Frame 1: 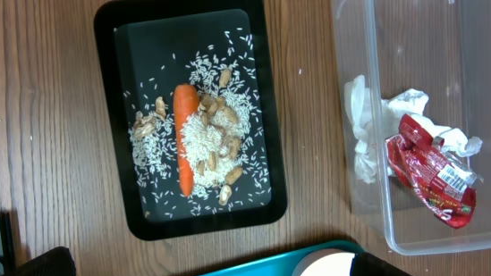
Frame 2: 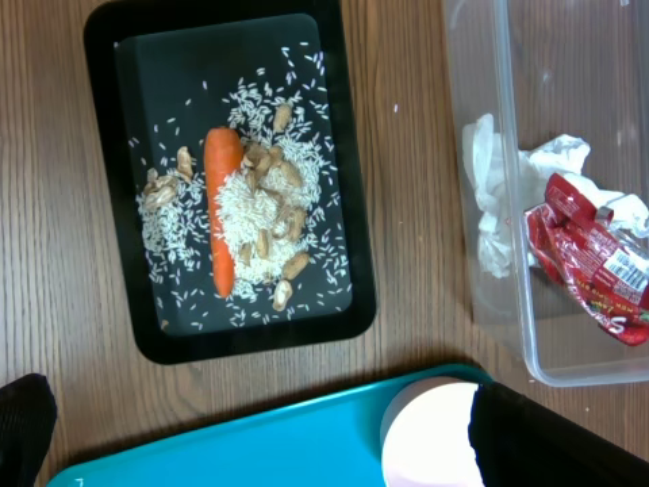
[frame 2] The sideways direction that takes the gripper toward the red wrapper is right.
